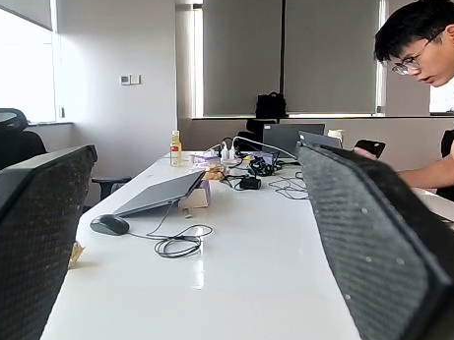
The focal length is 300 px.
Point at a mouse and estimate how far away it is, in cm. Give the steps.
Position in the image: (112, 225)
Opposite edges: (91, 221), (129, 227)
Span in pixels = sqrt((129 - 91)**2 + (227 - 221)**2) = 38 px
Real span ~ 9.8 cm
Distance from the camera = focal length * real span / span in pixels = 300 * 9.8 / 38 = 77.4 cm
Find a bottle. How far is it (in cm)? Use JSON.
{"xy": [175, 144], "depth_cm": 154.7}
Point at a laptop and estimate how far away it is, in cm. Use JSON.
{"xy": [152, 198], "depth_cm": 89.7}
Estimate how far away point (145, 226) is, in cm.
78.6
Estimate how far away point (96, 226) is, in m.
0.745
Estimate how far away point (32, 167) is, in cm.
6.9
